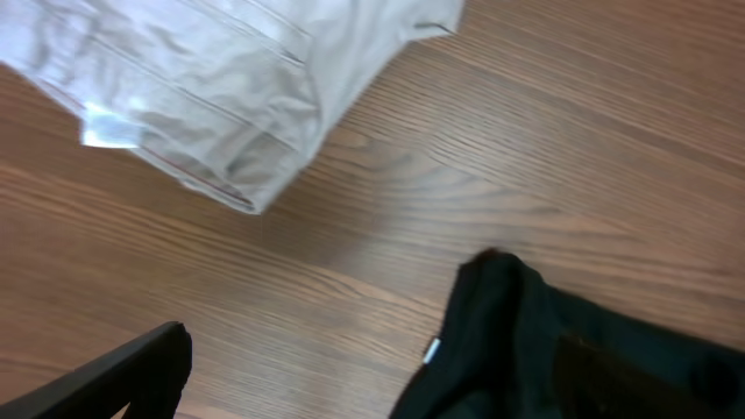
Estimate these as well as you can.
Query: In end-effector terms, how much left/right and up/down until the tool tip points at the cloth at column 207, row 83?
(A) right 10.7 cm and down 3.9 cm
(B) left 10.7 cm and down 3.9 cm
(C) right 10.7 cm and up 3.9 cm
(D) left 10.7 cm and up 3.9 cm
Result: (D)
Query: How far should the hand move laterally to line up with the black garment at column 526, row 342?
(A) right 13.7 cm
(B) left 13.7 cm
Result: (A)
Query: Measured only along the gripper's pointing direction, how far away from the fingertips is the black garment at column 526, row 342?
(A) 32.7 cm
(B) 18.0 cm
Result: (B)
Query: Project the fingertip-to-cloth at column 207, row 83 vector onto the approach axis: how long is it?
(A) 4.0 cm
(B) 18.4 cm
(C) 1.9 cm
(D) 8.6 cm
Result: (B)
